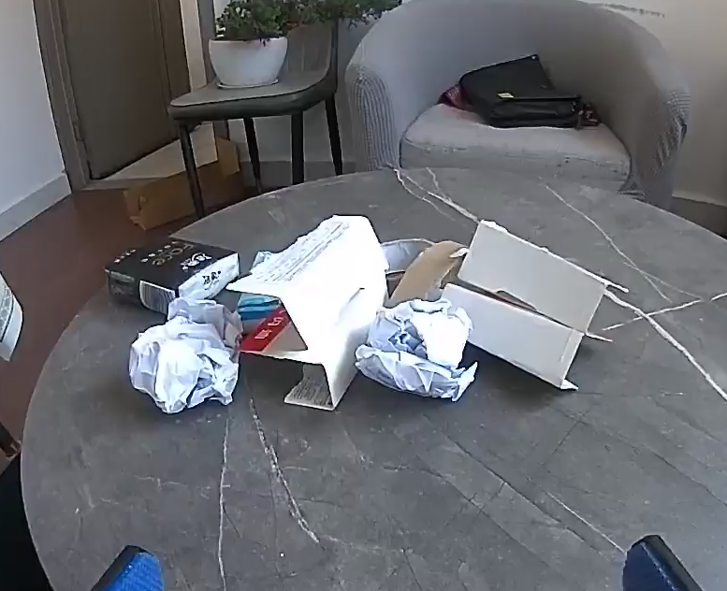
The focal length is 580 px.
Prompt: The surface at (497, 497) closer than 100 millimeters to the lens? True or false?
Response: false

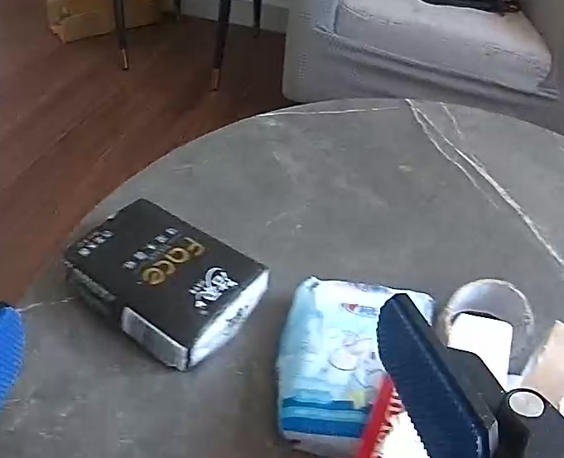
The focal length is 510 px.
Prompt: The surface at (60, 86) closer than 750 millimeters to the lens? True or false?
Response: false

